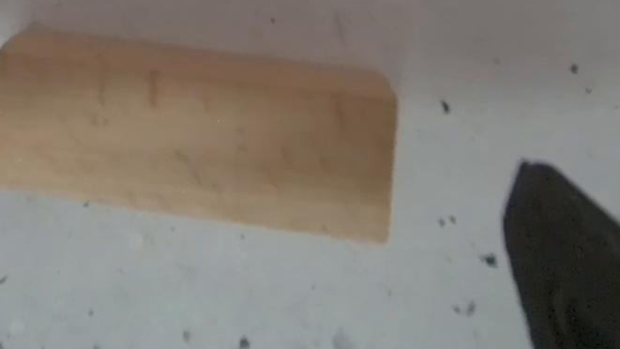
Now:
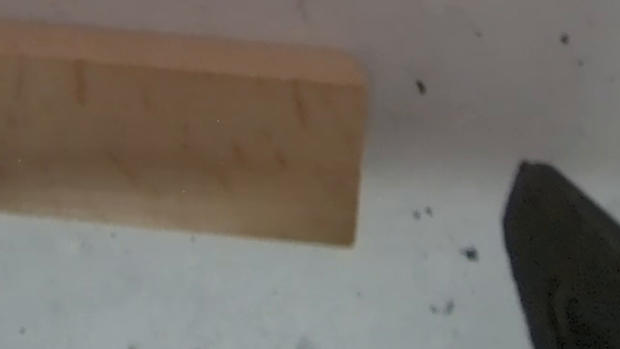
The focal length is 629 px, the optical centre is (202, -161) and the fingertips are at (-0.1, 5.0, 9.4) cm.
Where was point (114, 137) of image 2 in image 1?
[180, 138]
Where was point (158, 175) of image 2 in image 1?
[218, 173]
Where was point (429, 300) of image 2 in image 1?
[452, 301]
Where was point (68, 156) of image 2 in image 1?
[140, 153]
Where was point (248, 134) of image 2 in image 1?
[294, 140]
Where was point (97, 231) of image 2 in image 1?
[159, 224]
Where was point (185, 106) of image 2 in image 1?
[242, 113]
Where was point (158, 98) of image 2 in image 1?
[219, 105]
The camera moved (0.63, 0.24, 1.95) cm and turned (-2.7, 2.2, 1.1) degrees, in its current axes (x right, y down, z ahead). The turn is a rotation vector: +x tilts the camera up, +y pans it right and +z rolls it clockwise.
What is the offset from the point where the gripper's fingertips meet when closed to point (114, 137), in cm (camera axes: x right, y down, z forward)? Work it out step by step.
Match in image 1: (180, 138)
Lens distortion: small
Corrected for the turn = (180, 138) rotated by (2.7, -2.2, -1.1) degrees = (162, 104)
Shift in x = 162 - 114 = 48 px
Pixels from centre = 162 - 202 = -40 px
Depth = (focal length · move right - pixels from centre · move ahead) / shift = (629 · 0.63 - (-40) · 1.95) / 48 = (396.27 - (-78)) / 48 = 474.27 / 48 = 9.9 cm
Right of the camera ≈ -1.4 cm
Down from the camera ≈ 4.4 cm
Offset = (right, down, depth) - fingertips = (-1.4, 4.4, 9.9) - (-0.1, 5.0, 9.4) = (-1.3, -0.6, 0.5) cm
Would the fingertips close on that exact spot? maybe
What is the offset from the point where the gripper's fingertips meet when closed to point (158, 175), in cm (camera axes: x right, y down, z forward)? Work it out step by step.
Match in image 1: (218, 173)
Lens distortion: small
Corrected for the turn = (218, 173) rotated by (2.7, -2.2, -1.1) degrees = (200, 136)
Shift in x = 200 - 158 = 42 px
Pixels from centre = 200 - 202 = -2 px
Depth = (focal length · move right - pixels from centre · move ahead) / shift = (629 · 0.63 - (-2) · 1.95) / 42 = (396.27 - (-3.9)) / 42 = 400.17 / 42 = 9.5 cm
Right of the camera ≈ -0.7 cm
Down from the camera ≈ 4.7 cm
Offset = (right, down, depth) - fingertips = (-0.7, 4.7, 9.5) - (-0.1, 5.0, 9.4) = (-0.6, -0.3, 0.1) cm
Would the fingertips close on that exact spot? yes
